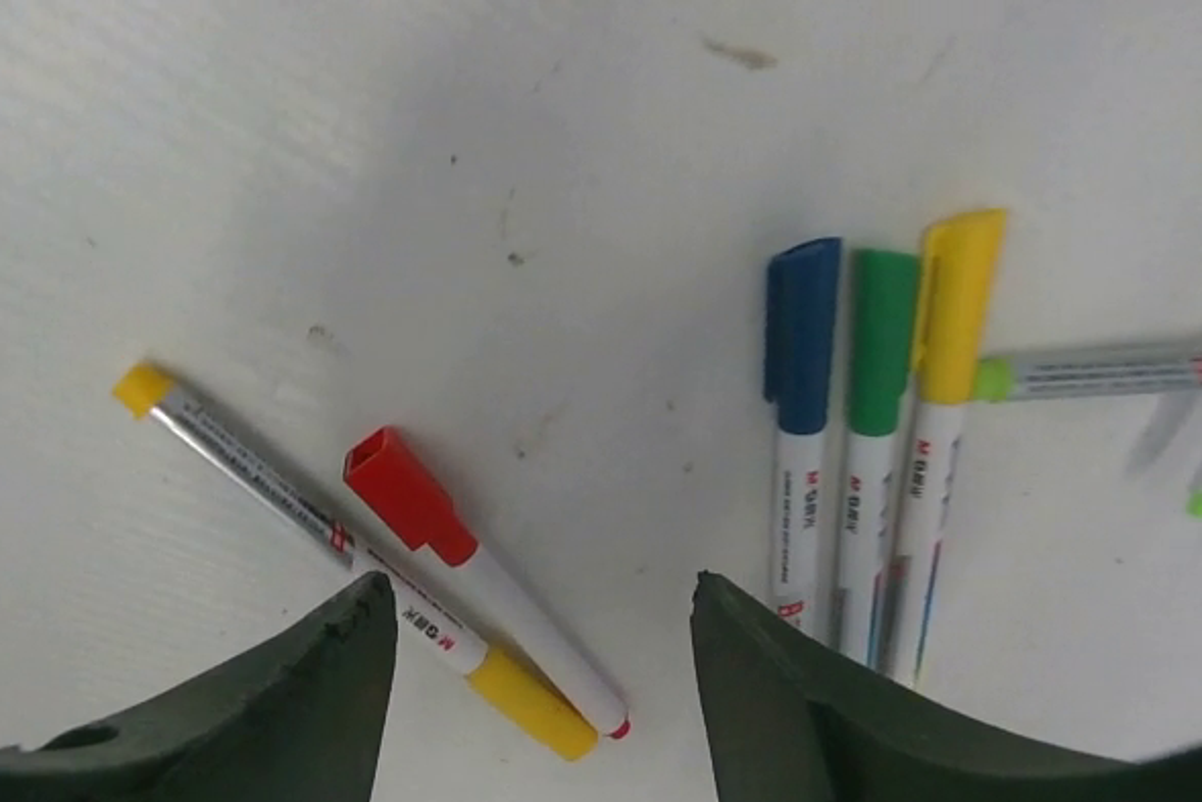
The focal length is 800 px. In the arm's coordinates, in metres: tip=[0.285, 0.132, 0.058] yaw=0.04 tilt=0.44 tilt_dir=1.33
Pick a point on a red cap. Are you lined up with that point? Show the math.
Red cap: at (388, 478)
Where the gripper would land: (523, 497)
Error right in the image ≈ -0.030 m
Error up in the image ≈ 0.012 m
Image right, in the arm's axes = (cos(yaw), sin(yaw)) = (cos(0.04), sin(0.04)) = (0.999, 0.040)
Image up, in the arm's axes = (-sin(yaw), cos(yaw)) = (-0.040, 0.999)
Move = error right × image right + error up × image up = -0.030 × (0.999, 0.040) + 0.012 × (-0.040, 0.999) = (-0.030, 0.011) m
New position = tip + move = (0.285, 0.132) + (-0.030, 0.011) = (0.255, 0.143) m
Length of the move = √((-0.030)² + 0.011²) = 0.032 m
Lined up (within 0.02 m)? 0.032 ≥ 0.02, so no
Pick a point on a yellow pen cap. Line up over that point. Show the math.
Yellow pen cap: at (964, 245)
Where the gripper would land: (523, 497)
Error right in the image ≈ 0.091 m
Error up in the image ≈ 0.057 m
Image right, in the arm's axes = (cos(yaw), sin(yaw)) = (cos(0.04), sin(0.04)) = (0.999, 0.040)
Image up, in the arm's axes = (-sin(yaw), cos(yaw)) = (-0.040, 0.999)
Move = error right × image right + error up × image up = 0.091 × (0.999, 0.040) + 0.057 × (-0.040, 0.999) = (0.089, 0.061) m
New position = tip + move = (0.285, 0.132) + (0.089, 0.061) = (0.374, 0.193) m
Length of the move = √(0.089² + 0.061²) = 0.108 m
Lined up before moving (within 0.02 m)? 0.108 ≥ 0.02, so no
